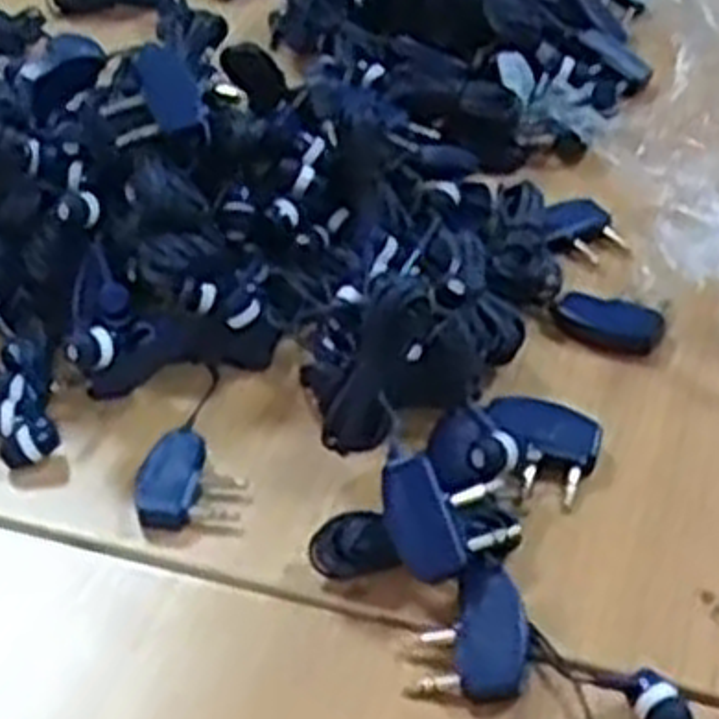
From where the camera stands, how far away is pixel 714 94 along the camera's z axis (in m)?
0.575

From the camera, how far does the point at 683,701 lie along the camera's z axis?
0.357 m

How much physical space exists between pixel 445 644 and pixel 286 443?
9.1 centimetres

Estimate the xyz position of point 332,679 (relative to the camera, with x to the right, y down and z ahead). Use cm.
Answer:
(-0.7, 8.5, 37.9)

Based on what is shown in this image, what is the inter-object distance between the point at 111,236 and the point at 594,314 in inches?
6.55

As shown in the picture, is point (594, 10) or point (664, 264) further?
point (594, 10)

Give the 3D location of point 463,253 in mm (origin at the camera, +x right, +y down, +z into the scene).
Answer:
(35, -36, 469)

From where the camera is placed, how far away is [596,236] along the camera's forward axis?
506 mm

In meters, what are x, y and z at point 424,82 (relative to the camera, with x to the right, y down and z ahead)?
(0.027, -0.113, 0.560)

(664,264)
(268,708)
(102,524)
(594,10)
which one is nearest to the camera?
(268,708)

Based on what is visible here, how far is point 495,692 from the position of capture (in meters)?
0.367

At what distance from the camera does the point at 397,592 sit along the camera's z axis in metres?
0.392

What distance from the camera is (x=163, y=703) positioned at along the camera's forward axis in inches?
14.69

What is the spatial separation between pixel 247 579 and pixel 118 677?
4.7 centimetres

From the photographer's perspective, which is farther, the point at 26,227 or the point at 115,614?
the point at 26,227

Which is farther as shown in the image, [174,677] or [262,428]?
[262,428]

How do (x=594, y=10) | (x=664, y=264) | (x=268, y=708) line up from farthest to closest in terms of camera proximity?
1. (x=594, y=10)
2. (x=664, y=264)
3. (x=268, y=708)

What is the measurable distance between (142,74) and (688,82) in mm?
241

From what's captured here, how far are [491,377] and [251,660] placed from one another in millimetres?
124

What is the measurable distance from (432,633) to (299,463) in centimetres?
7.8

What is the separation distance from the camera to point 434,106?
0.560 metres

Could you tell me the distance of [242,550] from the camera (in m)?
0.412

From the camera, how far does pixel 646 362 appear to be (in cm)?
46.0
